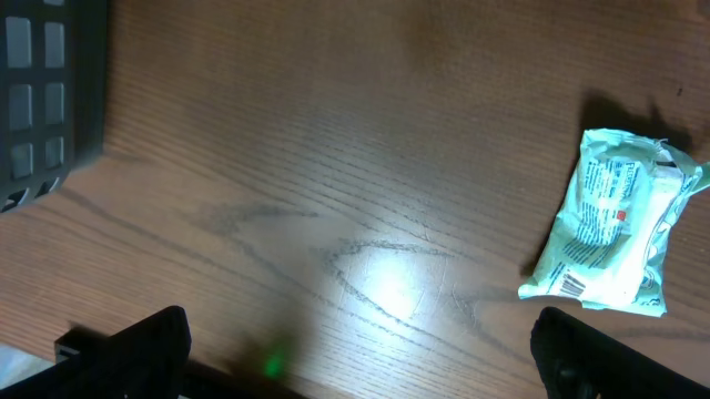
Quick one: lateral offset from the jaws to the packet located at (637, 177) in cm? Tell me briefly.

Just about 15.8 cm right.

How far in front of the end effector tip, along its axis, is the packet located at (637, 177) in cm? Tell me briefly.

Estimated 11.5 cm.

